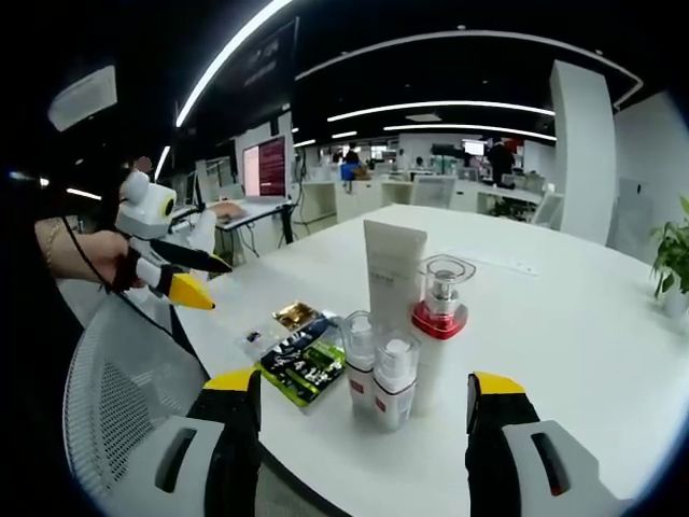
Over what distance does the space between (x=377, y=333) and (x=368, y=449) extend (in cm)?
13.0

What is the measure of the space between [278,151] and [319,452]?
2.692ft

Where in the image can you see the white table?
(581,357)

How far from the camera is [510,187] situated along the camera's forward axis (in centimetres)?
244.3

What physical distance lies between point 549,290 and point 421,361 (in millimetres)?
437

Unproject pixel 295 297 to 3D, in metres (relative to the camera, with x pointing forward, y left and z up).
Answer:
(0.440, 0.126, -0.058)

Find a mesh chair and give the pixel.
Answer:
(118, 410)

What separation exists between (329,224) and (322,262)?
10.571 feet

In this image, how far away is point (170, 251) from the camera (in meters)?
0.229

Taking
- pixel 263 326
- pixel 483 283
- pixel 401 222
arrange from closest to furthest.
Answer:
pixel 263 326
pixel 483 283
pixel 401 222

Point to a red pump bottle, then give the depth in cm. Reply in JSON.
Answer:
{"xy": [440, 307], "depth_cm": 15.3}

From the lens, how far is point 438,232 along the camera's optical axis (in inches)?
30.29

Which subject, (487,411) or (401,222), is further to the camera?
(401,222)

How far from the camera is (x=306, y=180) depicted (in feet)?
12.115

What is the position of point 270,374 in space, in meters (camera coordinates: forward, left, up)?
(0.263, 0.117, -0.140)

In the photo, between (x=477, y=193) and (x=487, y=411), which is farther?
(x=477, y=193)

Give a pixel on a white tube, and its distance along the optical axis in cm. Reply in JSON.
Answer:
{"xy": [390, 275], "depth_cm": 18.2}

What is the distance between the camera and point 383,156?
5.179 metres

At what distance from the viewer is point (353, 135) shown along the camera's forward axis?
16.548ft

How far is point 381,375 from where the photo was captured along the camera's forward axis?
15.5 cm

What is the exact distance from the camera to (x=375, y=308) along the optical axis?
20.7 cm
